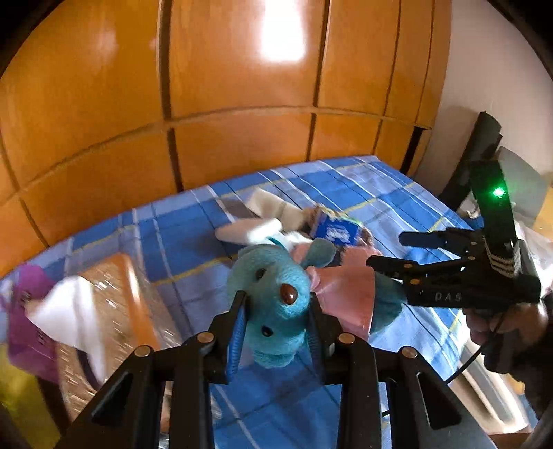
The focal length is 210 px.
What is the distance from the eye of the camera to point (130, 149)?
0.318 m

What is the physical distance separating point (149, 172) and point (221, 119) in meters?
0.190

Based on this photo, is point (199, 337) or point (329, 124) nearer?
point (199, 337)

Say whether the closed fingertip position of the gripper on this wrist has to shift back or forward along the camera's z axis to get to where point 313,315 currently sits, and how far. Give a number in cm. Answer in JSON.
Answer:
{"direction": "back", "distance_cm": 3.3}

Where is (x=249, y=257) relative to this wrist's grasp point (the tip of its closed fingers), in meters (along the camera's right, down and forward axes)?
(-0.017, -0.024, 0.012)

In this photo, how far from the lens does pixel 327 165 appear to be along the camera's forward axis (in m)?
0.585

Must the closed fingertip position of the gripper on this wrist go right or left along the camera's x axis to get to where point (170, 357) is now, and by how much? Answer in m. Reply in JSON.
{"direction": "left", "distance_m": 0.040}

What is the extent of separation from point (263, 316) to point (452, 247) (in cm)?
20.2

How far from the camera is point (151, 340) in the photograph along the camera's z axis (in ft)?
0.391

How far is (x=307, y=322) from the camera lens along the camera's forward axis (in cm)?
11.1

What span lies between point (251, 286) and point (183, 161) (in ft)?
1.292

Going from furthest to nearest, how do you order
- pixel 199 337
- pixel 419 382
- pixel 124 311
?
1. pixel 124 311
2. pixel 199 337
3. pixel 419 382

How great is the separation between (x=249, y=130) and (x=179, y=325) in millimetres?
430

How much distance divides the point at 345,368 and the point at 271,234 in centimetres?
23.5

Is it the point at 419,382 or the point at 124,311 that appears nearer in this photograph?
the point at 419,382

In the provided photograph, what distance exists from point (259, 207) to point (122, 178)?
0.975 ft

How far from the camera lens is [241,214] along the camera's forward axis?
15.27 inches

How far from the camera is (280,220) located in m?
0.353

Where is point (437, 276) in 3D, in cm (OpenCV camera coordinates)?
(12.5, 2.7, 12.7)

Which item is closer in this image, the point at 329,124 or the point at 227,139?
the point at 227,139

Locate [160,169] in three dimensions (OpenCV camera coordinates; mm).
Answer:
(-243, -153, 388)

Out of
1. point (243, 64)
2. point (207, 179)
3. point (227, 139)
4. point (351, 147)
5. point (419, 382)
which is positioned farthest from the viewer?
point (351, 147)

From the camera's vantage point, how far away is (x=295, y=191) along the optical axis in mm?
460

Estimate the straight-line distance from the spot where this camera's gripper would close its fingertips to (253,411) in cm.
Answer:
14.1

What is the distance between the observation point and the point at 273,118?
0.462 metres

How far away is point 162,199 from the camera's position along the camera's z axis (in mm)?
405

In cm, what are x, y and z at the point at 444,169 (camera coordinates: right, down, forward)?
(112.5, -47.7, 101.3)
